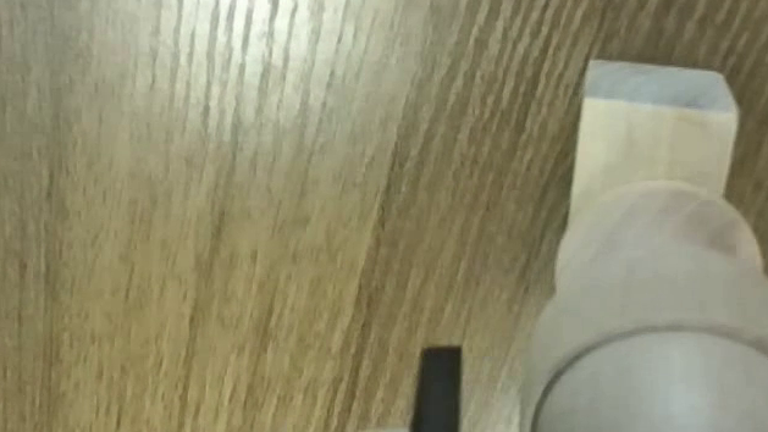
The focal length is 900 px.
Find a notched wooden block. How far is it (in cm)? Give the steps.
Location: (659, 136)
Endpoints: (578, 134), (732, 149)
Apparent size = √((732 - 578)² + (149 - 134)²) = 155 px
True size ≈ 3.0 cm
Depth = focal length × true size / apparent size = 900 × 3.0 / 155 = 17.4 cm
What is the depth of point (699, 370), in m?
0.126
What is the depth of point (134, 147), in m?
0.219
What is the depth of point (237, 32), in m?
0.201
